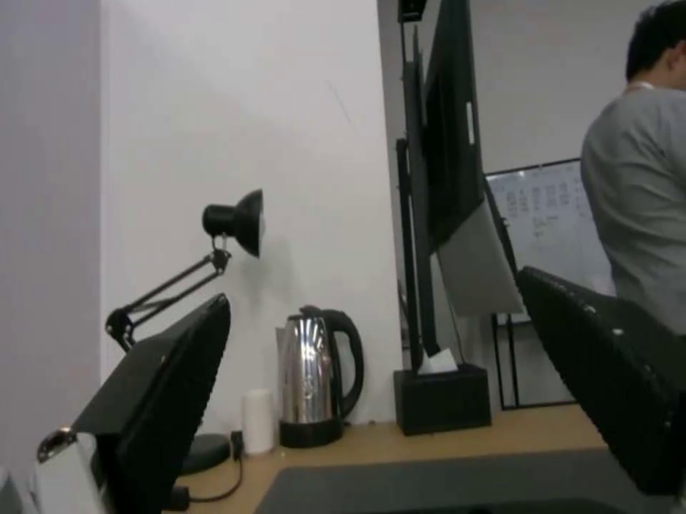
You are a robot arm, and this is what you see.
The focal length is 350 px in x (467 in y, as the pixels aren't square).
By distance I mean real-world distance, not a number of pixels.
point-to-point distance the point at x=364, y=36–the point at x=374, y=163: 282 mm.
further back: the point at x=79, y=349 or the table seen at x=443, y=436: The point at x=79, y=349.
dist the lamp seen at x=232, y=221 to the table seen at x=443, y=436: 579 mm.
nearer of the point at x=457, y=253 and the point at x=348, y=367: The point at x=348, y=367.
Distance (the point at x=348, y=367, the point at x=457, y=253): 1315 mm.
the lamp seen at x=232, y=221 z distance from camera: 751 mm.
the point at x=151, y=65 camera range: 1065 mm.
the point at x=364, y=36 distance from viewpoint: 979 mm.
